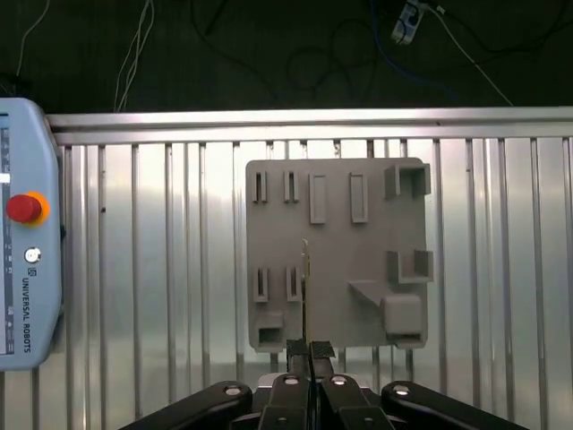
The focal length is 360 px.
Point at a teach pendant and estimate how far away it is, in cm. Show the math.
Location: (27, 233)
Opposite edges: (31, 101), (31, 369)
Size in pixels = 369 - 101 = 268 px
Actual size ≈ 29.2 cm
Depth = focal length * actual size / size in pixels = 360 * 29.2 / 268 = 39.2 cm
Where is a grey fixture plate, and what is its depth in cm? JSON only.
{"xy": [345, 255], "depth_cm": 41.0}
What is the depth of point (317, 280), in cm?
40.9
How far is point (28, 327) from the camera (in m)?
0.377
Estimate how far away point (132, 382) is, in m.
0.409
